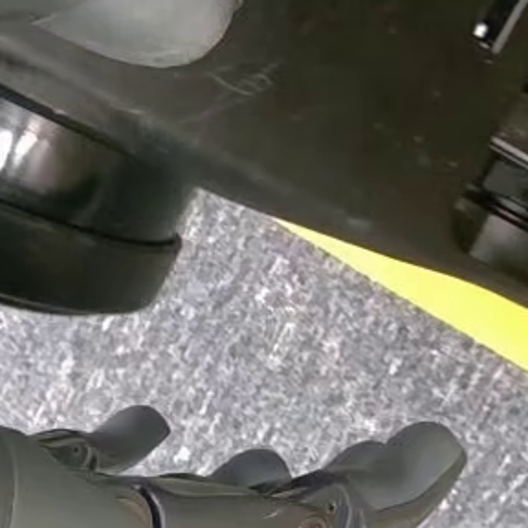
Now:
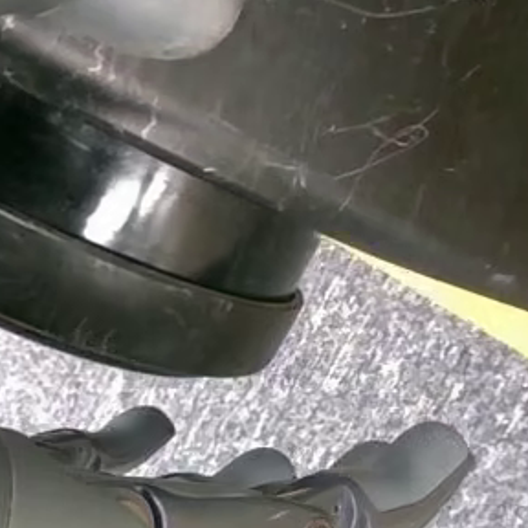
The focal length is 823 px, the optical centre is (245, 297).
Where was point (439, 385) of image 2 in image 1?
[378, 361]
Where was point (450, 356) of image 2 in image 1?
[388, 332]
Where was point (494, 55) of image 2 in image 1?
[330, 11]
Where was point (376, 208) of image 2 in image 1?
[225, 151]
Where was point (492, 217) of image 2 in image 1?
[341, 164]
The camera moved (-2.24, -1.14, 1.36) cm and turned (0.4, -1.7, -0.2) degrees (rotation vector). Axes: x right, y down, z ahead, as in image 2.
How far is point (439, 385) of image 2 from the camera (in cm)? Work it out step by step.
Same point in image 1: (378, 361)
Lens distortion: small
Without the rotation = (378, 361) rotated by (-0.4, 1.7, 0.2) degrees = (403, 368)
Parallax in x = 403 − 439 = -36 px
Pixels from centre = 403 − 245 = 158 px
Depth = (focal length × move right − pixels from centre × move ahead) ÷ parallax = (823 × (-2.24) − 158 × 1.36) ÷ (-36) = (-1843.52 − 214.88) ÷ (-36) = -2058.4 ÷ (-36) = 57.2 cm
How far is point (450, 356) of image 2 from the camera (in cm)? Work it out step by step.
Same point in image 1: (388, 332)
Lens distortion: small
Without the rotation = (388, 332) rotated by (-0.4, 1.7, 0.2) degrees = (413, 339)
Parallax in x = 413 − 450 = -37 px
Pixels from centre = 413 − 245 = 168 px
Depth = (focal length × move right − pixels from centre × move ahead) ÷ parallax = (823 × (-2.24) − 168 × 1.36) ÷ (-37) = (-1843.52 − 228.48) ÷ (-37) = -2072 ÷ (-37) = 56.0 cm
